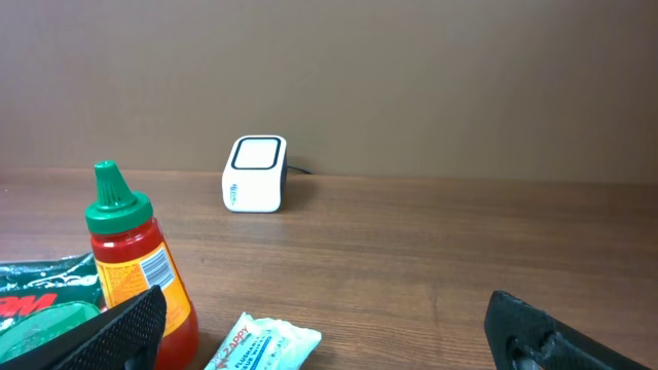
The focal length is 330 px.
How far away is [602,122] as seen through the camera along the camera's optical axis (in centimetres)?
54.5

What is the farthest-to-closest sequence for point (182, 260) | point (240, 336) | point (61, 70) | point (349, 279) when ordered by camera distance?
point (61, 70) → point (182, 260) → point (349, 279) → point (240, 336)

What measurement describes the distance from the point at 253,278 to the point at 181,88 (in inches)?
15.84

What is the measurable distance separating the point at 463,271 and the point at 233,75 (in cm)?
47.7

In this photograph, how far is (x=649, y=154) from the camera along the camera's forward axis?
55.8 cm

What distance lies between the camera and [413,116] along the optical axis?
0.577 m

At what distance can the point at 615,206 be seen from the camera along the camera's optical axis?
51.7 cm

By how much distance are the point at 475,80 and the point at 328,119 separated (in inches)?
9.91

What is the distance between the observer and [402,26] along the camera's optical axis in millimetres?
519

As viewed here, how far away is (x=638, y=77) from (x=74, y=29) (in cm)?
93.5

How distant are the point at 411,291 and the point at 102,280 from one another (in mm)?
284

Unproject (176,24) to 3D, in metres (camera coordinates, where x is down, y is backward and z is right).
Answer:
(-0.270, -0.559, -0.252)

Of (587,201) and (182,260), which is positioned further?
(587,201)

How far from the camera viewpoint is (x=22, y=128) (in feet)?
2.230

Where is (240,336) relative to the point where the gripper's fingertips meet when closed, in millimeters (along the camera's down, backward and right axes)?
(91, -178, -70)

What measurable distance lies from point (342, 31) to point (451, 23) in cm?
16.8

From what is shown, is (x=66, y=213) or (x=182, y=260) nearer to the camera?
(x=182, y=260)

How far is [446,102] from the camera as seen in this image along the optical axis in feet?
1.840

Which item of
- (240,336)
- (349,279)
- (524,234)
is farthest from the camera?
(524,234)

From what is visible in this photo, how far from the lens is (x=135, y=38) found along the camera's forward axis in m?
0.577

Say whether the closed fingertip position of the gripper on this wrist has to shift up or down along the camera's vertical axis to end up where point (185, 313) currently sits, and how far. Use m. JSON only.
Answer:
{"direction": "down", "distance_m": 0.069}

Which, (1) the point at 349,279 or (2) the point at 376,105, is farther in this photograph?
(2) the point at 376,105

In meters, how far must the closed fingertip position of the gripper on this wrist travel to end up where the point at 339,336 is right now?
0.238

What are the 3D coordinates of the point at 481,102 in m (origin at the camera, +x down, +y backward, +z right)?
(-0.136, -0.554, 0.260)

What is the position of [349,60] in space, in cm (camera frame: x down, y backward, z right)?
(-20.5, -55.1, 3.8)

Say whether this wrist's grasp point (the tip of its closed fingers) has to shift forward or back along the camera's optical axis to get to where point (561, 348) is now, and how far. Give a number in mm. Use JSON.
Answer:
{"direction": "back", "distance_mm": 29}

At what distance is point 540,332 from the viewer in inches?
2.82
